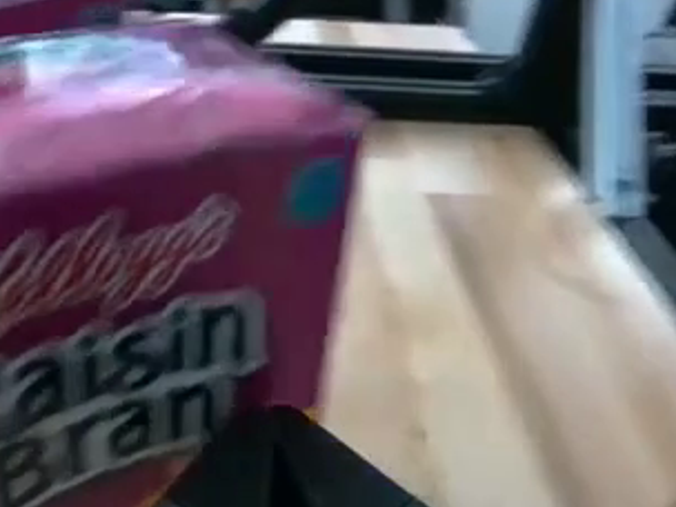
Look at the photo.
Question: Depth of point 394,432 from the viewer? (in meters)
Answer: roughly 0.269 meters

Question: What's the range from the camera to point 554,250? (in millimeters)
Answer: roughly 391 millimeters

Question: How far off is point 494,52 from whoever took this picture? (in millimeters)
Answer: roughly 548 millimeters

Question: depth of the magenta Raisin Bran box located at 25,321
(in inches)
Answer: roughly 3.3 inches

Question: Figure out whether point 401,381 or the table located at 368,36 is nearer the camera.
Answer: point 401,381

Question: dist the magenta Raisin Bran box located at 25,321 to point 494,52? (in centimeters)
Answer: roughly 50.9 centimeters

